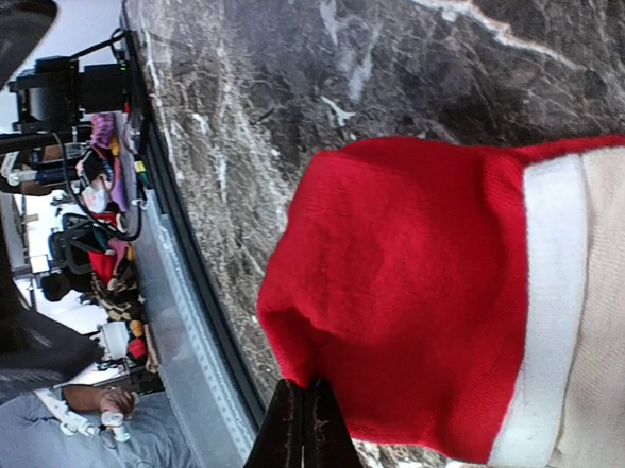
Measured from the camera, the closer of the spot at (x=213, y=448) and the spot at (x=556, y=128) is the spot at (x=556, y=128).
Measured from the camera, the closer of the spot at (x=373, y=446) and the spot at (x=330, y=290) is the spot at (x=330, y=290).
Measured from the camera, the closer of the spot at (x=102, y=211) and the spot at (x=7, y=388) is the spot at (x=7, y=388).
Looking through the camera, the spot at (x=517, y=180) is about 6 cm away.
The direct distance between the spot at (x=556, y=128) and the spot at (x=330, y=290) works out to 6 cm.
